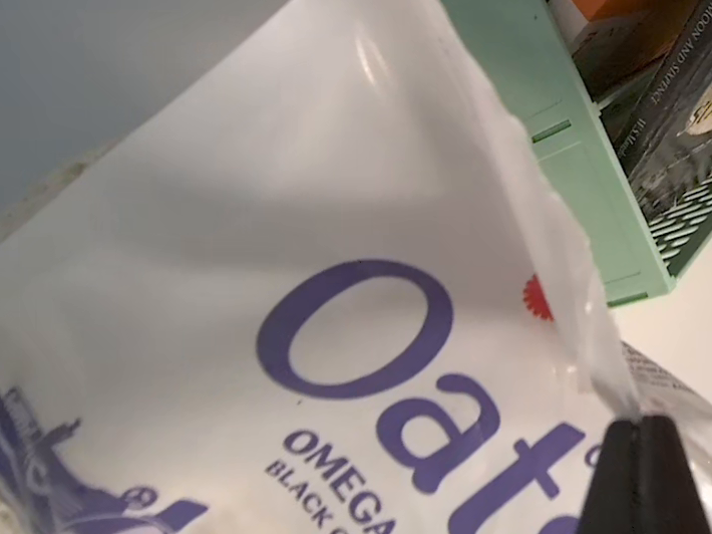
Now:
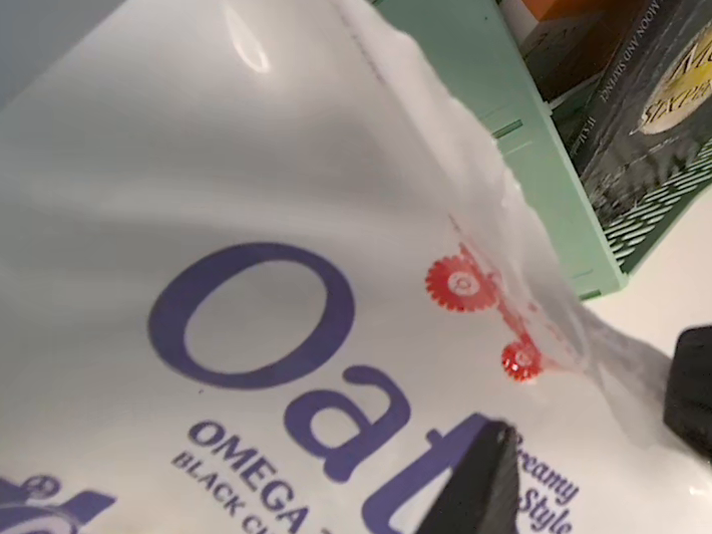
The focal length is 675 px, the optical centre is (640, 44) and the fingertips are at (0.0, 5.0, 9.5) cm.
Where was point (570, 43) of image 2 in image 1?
[615, 41]
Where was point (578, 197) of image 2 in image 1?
[627, 199]
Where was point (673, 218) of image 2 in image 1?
out of view
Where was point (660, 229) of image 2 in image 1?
[704, 230]
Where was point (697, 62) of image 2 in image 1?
out of view
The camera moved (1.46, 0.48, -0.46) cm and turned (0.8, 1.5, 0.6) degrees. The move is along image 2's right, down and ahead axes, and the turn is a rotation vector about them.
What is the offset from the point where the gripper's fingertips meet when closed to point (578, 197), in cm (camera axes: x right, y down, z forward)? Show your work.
Match in image 1: (627, 199)
Lens distortion: small
Corrected for the turn = (627, 199) rotated by (-0.8, -1.5, -0.6) degrees = (611, 209)
Disparity in x = 611 - 578 = 33 px
Pixels from centre = 611 - 640 = -29 px
Depth = (focal length * move right - pixels from centre * move ahead) / disparity = (675 * 1.46 - (-29) * (-0.46)) / 33 = (985.5 - 13.34) / 33 = 972.16 / 33 = 29.5 cm
Right of the camera ~ -2.7 cm
Down from the camera ~ 6.2 cm
Offset = (right, down, depth) - fingertips = (-2.7, 6.2, 29.5) - (0.0, 5.0, 9.5) = (-2.7, 1.2, 20.0) cm
Between the fingers? no
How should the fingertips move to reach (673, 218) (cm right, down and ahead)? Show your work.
Match in image 1: out of view, so can't triangulate
Depth by eye ~ 34.7 cm
Right of the camera ~ 1.7 cm
Down from the camera ~ 8.3 cm
Offset = (right, down, depth) - fingertips = (1.7, 8.3, 34.7) - (0.0, 5.0, 9.5) = (1.7, 3.3, 25.2) cm
Between the fingers? no
